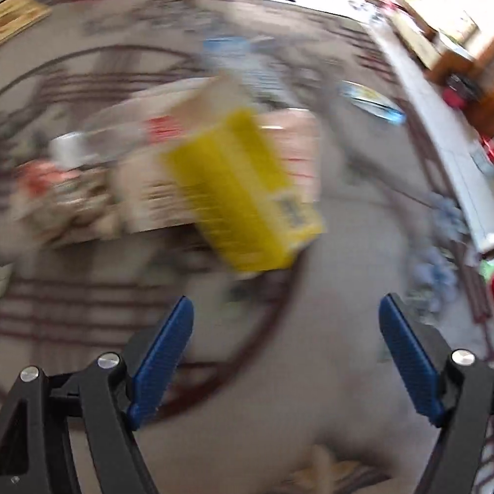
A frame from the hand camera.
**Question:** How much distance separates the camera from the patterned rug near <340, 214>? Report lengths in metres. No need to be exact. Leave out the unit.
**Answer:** 0.29

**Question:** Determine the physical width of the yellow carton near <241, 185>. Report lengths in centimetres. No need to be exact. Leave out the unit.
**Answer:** 7

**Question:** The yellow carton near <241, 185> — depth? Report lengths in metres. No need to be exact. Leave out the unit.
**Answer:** 0.20

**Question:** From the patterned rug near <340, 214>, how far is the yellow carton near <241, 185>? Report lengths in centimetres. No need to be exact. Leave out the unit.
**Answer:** 13

